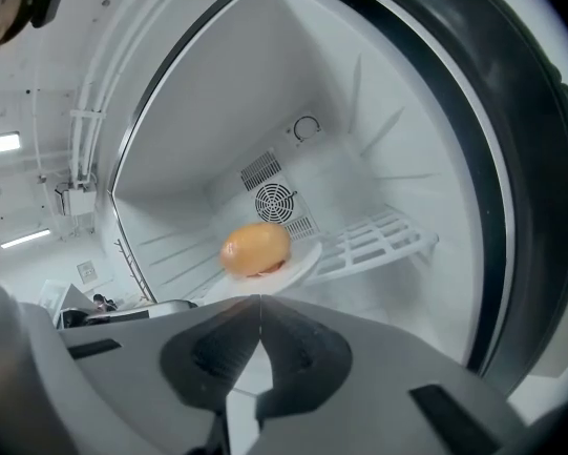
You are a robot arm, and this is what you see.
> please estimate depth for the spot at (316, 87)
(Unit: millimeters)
193
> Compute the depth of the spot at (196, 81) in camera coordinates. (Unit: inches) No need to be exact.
4
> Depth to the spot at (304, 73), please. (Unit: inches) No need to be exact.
6
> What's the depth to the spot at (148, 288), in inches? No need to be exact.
8
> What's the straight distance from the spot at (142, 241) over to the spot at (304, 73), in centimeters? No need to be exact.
37
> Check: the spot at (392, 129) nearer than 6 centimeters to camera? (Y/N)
N
